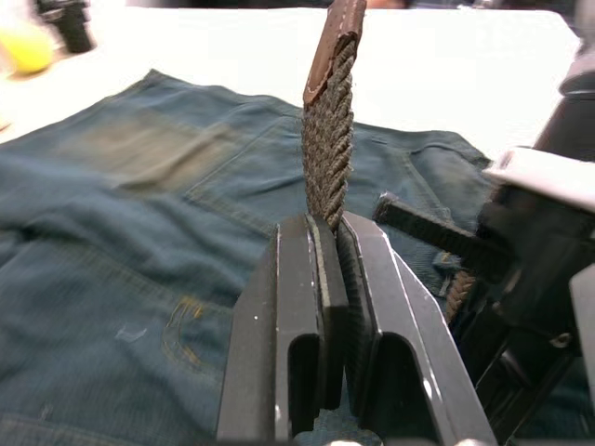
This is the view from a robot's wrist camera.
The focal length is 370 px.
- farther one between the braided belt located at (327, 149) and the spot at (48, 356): the spot at (48, 356)
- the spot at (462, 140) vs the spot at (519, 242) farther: the spot at (462, 140)
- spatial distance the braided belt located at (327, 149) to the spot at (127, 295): 196mm
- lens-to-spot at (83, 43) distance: 601mm
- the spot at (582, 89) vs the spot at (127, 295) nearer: the spot at (582, 89)
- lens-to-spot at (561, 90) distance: 135mm
